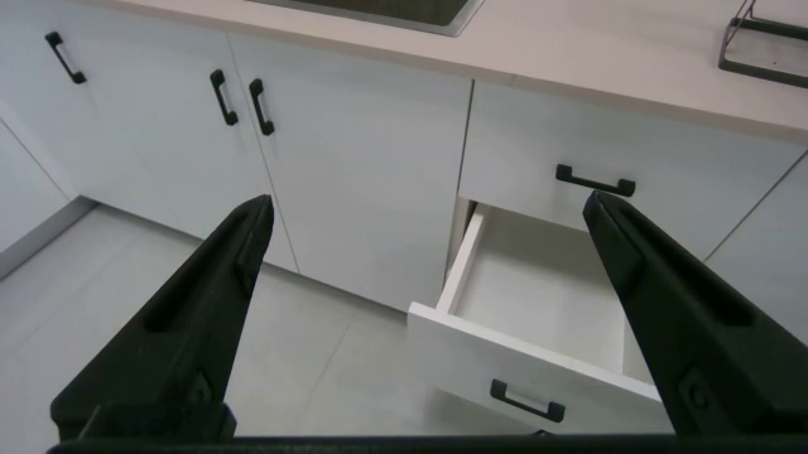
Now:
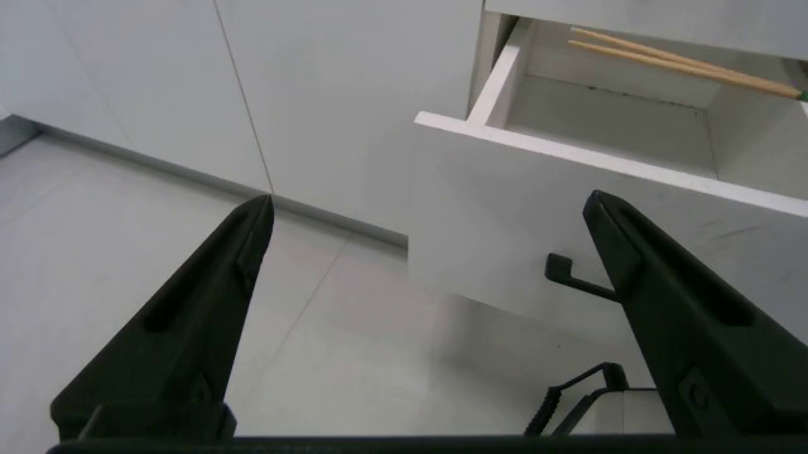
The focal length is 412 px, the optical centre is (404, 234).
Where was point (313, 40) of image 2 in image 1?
[337, 192]
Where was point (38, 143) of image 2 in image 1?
[96, 213]
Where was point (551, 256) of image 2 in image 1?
[494, 381]
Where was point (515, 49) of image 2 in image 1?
[481, 220]
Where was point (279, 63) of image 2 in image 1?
[310, 200]
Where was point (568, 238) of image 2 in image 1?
[504, 378]
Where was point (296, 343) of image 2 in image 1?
[319, 397]
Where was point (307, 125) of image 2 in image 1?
[329, 237]
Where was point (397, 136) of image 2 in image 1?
[398, 253]
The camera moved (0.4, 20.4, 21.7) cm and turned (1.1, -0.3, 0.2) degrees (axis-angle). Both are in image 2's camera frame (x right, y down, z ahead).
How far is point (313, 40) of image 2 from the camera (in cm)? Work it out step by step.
In image 1: (337, 192)
Lens distortion: small
Corrected for the turn = (337, 192) rotated by (-1.1, 0.3, -0.2) degrees = (339, 200)
Parallax in y = 200 - 40 = 160 px
Pixels from centre = 200 - 234 = -34 px
Depth = (focal length * move down - pixels from centre * move ahead) / parallax = (412 * 20.4 - (-34) * 21.7) / 160 = (8404.8 - (-737.8)) / 160 = 9142.6 / 160 = 57.1 cm
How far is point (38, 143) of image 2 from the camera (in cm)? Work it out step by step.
In image 1: (96, 213)
Lens distortion: small
Corrected for the turn = (96, 213) rotated by (-1.1, 0.3, -0.2) degrees = (100, 222)
Parallax in y = 222 - 143 = 79 px
Pixels from centre = 222 - 234 = -12 px
Depth = (focal length * move down - pixels from centre * move ahead) / parallax = (412 * 20.4 - (-12) * 21.7) / 79 = (8404.8 - (-260.4)) / 79 = 8665.2 / 79 = 109.7 cm
